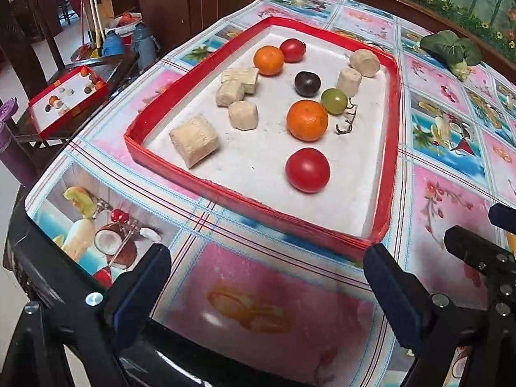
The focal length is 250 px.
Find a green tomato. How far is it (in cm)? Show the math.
Position in the image: (334, 101)
Edges: (324, 90), (344, 112)
Apparent size = √((344 - 324)² + (112 - 90)²) = 30 px
Physical size ≈ 2.9 cm
Distance = focal length × physical size / apparent size = 250 × 2.9 / 30 = 24.2 cm
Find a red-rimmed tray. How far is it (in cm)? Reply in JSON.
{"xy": [249, 202], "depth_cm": 14.8}
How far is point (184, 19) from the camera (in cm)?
124.4
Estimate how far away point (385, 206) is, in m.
0.160
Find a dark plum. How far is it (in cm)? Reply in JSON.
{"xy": [307, 83], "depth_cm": 24.4}
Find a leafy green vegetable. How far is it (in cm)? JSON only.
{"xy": [452, 49], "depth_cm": 36.2}
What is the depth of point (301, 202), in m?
0.184
